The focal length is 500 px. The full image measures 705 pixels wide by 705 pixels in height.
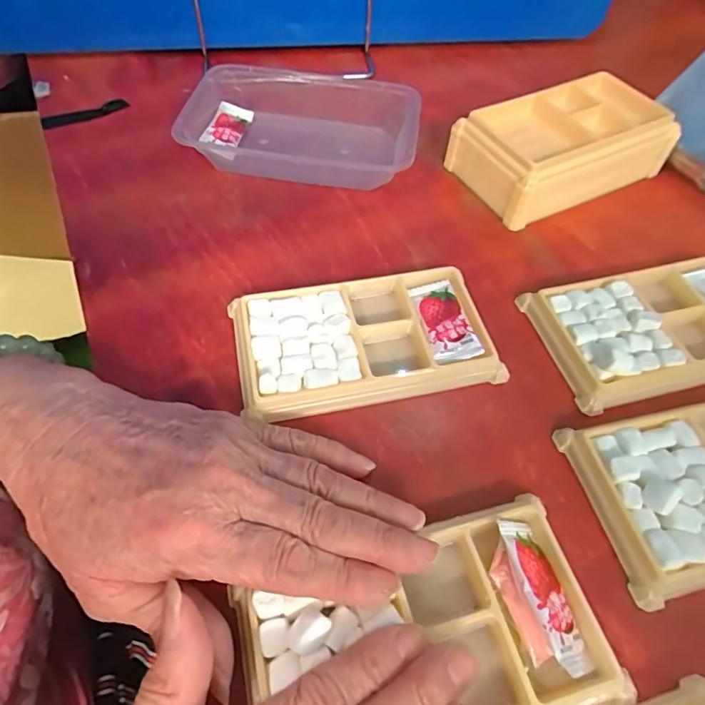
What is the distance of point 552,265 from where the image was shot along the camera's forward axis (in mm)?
320

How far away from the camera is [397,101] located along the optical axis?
38.7 centimetres

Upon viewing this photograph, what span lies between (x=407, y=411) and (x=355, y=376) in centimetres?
3.2

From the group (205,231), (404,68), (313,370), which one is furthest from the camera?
(404,68)

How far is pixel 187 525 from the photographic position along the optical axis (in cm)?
17.0

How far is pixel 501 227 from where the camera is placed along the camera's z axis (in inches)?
13.30

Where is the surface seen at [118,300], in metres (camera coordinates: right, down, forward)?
(-0.134, -0.030, 0.285)

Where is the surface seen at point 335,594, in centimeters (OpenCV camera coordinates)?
(-0.6, 8.9, 18.2)

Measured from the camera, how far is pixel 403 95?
0.382m

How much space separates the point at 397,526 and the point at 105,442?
4.64 inches

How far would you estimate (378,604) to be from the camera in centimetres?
18.8

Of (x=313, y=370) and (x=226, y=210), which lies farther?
(x=226, y=210)

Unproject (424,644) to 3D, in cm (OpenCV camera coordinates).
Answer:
(2.6, 10.3, 17.5)

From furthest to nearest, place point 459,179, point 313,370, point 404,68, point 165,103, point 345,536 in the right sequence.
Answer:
point 404,68 → point 165,103 → point 459,179 → point 313,370 → point 345,536

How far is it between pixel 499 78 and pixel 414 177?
6.65 inches

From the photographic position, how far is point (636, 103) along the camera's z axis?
0.360m

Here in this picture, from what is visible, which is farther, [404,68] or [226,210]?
[404,68]

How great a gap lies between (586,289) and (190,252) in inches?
9.48

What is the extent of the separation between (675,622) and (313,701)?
0.494 feet

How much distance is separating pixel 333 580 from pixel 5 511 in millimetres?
164

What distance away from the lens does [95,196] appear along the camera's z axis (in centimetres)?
33.6

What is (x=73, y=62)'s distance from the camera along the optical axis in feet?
1.396

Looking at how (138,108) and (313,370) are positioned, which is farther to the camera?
(138,108)
